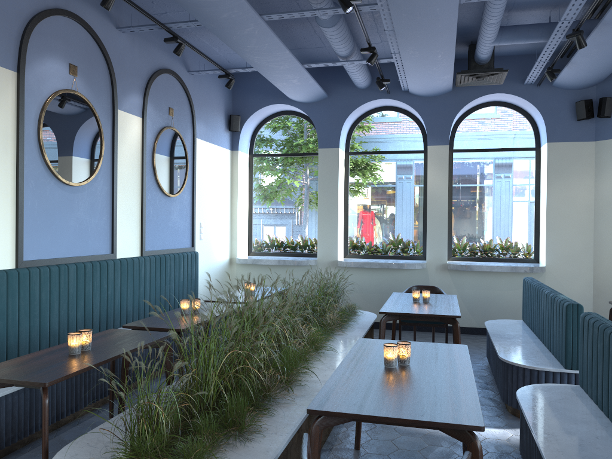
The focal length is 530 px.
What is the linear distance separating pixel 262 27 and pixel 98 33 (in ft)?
5.18

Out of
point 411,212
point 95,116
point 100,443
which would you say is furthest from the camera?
point 411,212

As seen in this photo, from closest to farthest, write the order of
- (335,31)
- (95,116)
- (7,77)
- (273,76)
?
(7,77)
(95,116)
(335,31)
(273,76)

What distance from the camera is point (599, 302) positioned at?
703 centimetres

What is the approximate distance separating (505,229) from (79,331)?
21.0ft

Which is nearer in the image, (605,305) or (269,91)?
(605,305)

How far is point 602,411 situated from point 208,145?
589 cm

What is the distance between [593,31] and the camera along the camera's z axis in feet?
17.2

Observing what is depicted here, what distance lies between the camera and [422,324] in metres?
6.09

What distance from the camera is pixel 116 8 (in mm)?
5390

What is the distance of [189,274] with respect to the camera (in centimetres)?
685

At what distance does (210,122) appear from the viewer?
298 inches

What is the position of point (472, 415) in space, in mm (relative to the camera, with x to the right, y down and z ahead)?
(667, 746, 2124)

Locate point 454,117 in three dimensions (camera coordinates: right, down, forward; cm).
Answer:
(211, -159, 754)

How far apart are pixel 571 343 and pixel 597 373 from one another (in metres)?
0.86

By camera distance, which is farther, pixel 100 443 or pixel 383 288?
pixel 383 288

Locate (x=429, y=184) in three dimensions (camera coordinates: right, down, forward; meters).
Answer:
(1.78, -0.64, 7.62)

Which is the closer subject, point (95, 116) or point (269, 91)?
point (95, 116)

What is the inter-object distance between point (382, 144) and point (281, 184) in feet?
5.76

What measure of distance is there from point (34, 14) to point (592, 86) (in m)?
6.66

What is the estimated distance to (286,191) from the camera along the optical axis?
28.5ft

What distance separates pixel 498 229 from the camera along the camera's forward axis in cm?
786

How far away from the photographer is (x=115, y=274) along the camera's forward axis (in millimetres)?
5287
